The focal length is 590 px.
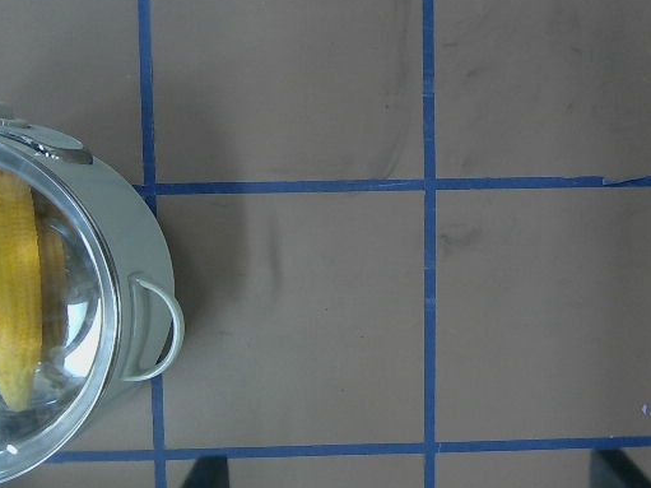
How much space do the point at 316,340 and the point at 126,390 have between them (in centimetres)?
16.5

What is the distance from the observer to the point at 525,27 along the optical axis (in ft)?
1.627

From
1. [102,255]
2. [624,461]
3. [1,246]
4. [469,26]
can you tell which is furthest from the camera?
[469,26]

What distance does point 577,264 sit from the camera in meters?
0.511

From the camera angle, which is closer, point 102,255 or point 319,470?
point 102,255

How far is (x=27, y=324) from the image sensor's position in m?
0.449

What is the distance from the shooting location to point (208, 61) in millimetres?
509

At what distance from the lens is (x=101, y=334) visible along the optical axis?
395 millimetres

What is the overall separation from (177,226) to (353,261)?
0.156m

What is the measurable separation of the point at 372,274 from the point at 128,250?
20.6cm

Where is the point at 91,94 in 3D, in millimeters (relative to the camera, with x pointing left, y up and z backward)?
(199, 127, -516)

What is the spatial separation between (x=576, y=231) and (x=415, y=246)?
0.143 meters

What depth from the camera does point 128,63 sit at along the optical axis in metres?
0.512

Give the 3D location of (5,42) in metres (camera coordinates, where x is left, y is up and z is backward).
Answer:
(0.270, 0.171, -0.515)

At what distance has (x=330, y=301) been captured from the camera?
0.522 m

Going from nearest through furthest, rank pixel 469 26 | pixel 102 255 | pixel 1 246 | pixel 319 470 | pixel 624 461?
pixel 624 461, pixel 102 255, pixel 1 246, pixel 469 26, pixel 319 470

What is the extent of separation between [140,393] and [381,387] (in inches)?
8.44

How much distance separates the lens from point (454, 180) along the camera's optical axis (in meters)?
0.509

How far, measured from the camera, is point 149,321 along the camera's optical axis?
426 millimetres

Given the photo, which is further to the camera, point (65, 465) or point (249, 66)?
point (65, 465)

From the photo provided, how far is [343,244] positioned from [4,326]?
0.871 feet

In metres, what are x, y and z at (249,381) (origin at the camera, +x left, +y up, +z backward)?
(0.068, -0.123, -0.531)

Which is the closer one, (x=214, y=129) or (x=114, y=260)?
(x=114, y=260)
